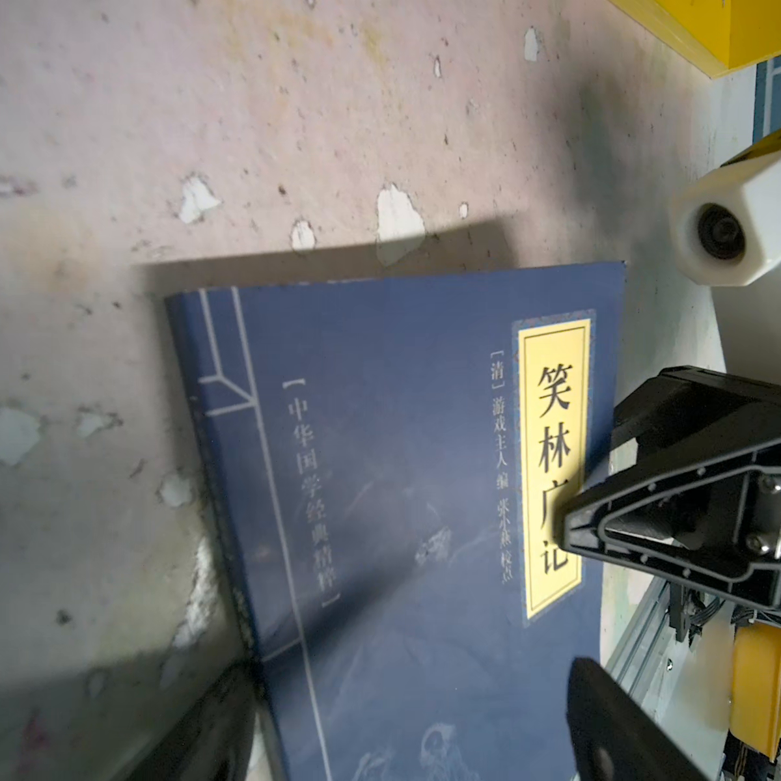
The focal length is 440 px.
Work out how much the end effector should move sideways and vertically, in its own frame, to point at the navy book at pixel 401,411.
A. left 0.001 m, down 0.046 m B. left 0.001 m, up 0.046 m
B
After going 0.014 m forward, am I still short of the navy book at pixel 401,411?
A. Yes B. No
A
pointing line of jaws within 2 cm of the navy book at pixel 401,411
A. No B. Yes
A
